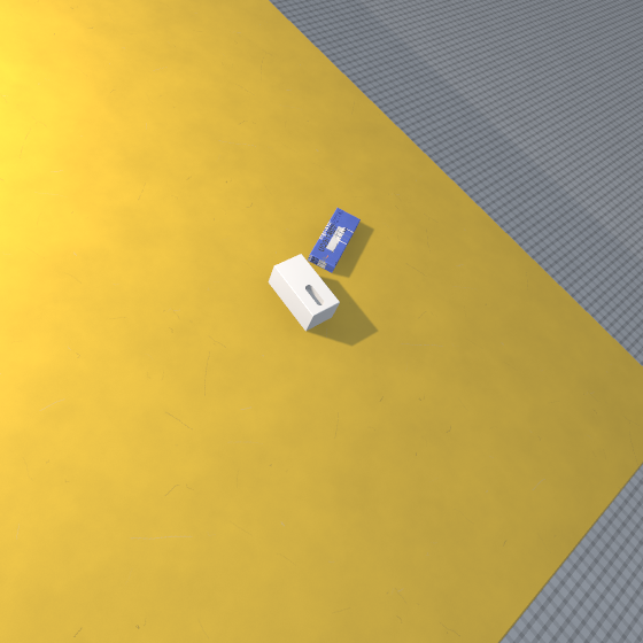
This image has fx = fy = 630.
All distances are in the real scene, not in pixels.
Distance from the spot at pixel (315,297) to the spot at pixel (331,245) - 0.08 metres
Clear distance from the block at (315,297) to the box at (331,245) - 0.02 metres
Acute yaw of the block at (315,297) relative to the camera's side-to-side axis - 52°
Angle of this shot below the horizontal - 55°
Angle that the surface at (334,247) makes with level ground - 0°
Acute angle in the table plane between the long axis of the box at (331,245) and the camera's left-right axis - 67°
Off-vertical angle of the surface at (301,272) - 90°
